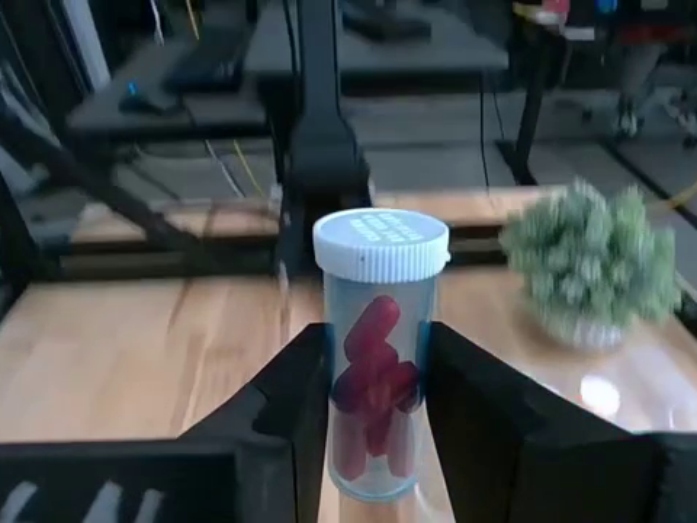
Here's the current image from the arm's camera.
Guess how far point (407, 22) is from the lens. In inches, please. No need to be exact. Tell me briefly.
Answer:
Point (407, 22) appears at a camera distance of 35 inches.
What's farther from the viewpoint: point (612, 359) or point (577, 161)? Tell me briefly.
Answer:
Between point (612, 359) and point (577, 161), the object deeper in the scene is point (577, 161).
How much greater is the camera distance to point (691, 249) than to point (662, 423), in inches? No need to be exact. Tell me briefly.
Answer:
From the camera, point (691, 249) is more distant than point (662, 423) by 64 inches.
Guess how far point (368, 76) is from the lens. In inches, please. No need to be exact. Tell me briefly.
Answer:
Point (368, 76) sits 31 inches from the camera.
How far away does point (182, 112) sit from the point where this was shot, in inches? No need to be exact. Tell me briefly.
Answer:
Point (182, 112) is at a depth of 32 inches.
